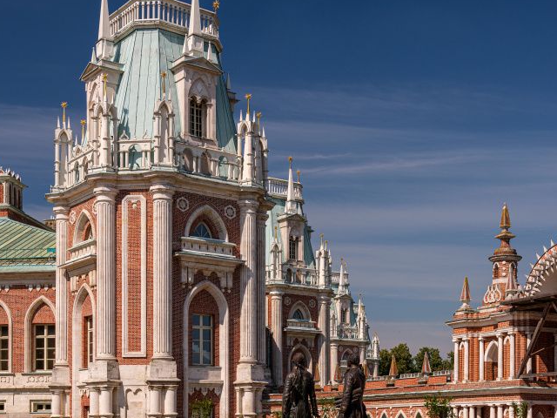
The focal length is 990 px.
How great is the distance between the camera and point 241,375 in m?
57.6

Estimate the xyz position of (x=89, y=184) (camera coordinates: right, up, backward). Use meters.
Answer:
(-10.66, 1.38, -56.83)

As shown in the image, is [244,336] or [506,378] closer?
[506,378]

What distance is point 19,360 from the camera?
214ft

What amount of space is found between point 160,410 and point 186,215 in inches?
434

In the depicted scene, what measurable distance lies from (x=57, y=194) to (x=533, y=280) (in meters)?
29.3

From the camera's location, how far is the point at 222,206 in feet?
191

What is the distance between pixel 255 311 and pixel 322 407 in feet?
26.2

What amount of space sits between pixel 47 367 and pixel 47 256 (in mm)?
7288

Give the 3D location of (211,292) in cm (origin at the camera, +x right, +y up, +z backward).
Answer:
(-385, -482, -5755)

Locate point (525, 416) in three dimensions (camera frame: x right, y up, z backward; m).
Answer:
(11.47, -9.65, -45.19)

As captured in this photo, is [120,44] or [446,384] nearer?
[446,384]

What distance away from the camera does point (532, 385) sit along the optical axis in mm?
46278

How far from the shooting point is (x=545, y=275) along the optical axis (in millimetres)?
47125

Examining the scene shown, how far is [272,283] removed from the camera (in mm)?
79604

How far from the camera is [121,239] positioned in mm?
55345

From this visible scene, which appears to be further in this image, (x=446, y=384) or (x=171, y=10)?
(x=171, y=10)

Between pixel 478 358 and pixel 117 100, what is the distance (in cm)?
2590

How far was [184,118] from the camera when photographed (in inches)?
2291

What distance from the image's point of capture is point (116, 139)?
56821 mm

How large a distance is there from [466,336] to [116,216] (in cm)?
2038
